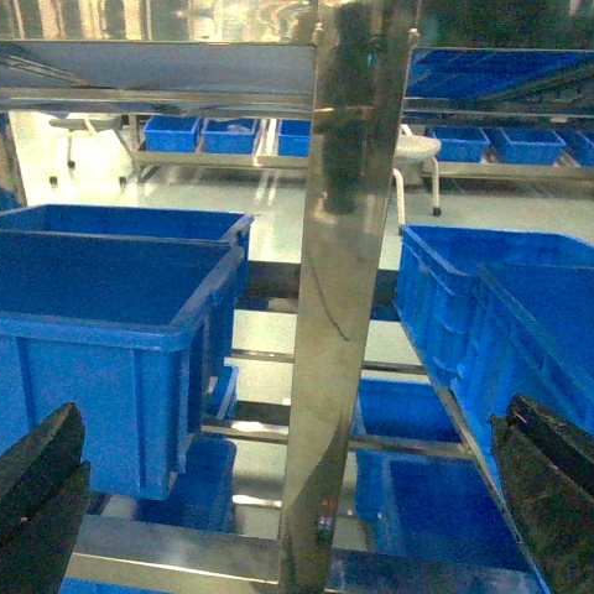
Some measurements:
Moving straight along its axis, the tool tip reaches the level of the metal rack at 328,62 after 16cm.
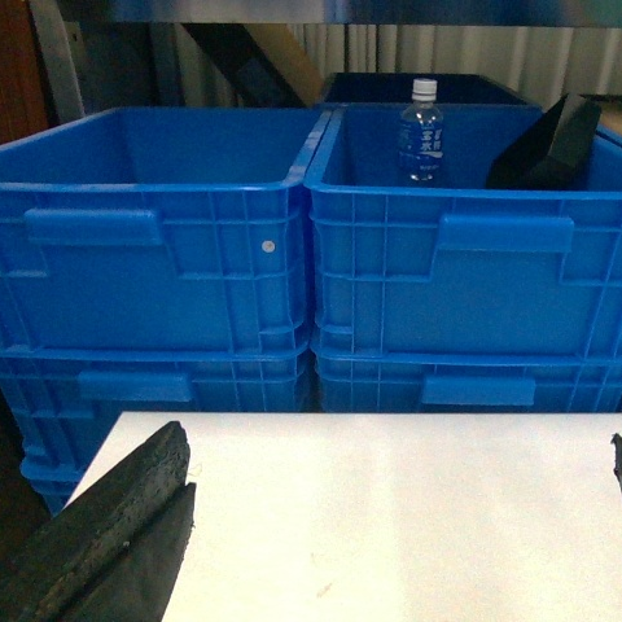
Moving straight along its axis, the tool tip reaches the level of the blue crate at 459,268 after 32cm.
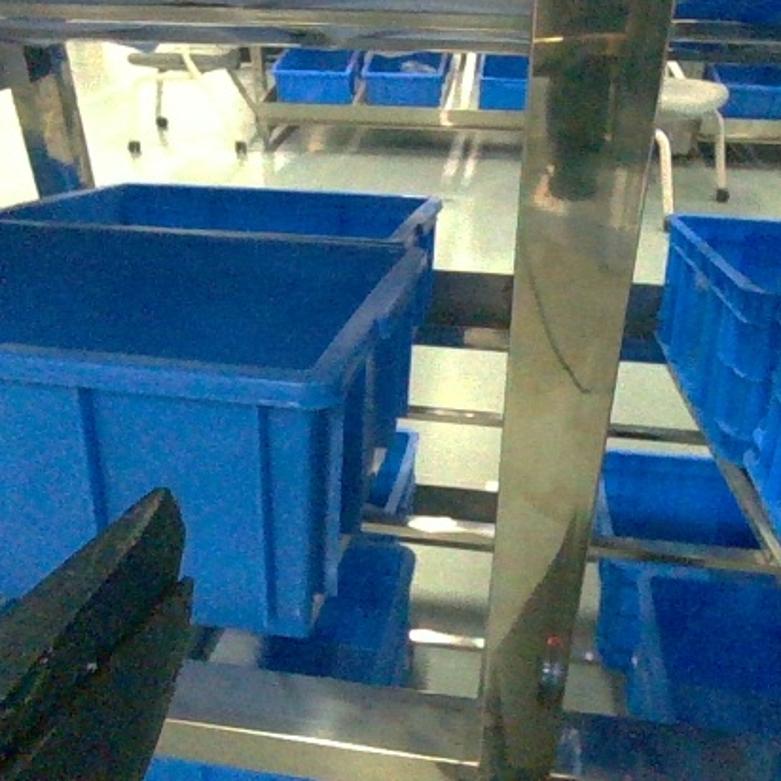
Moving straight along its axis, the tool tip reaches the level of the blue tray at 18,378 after 26cm.
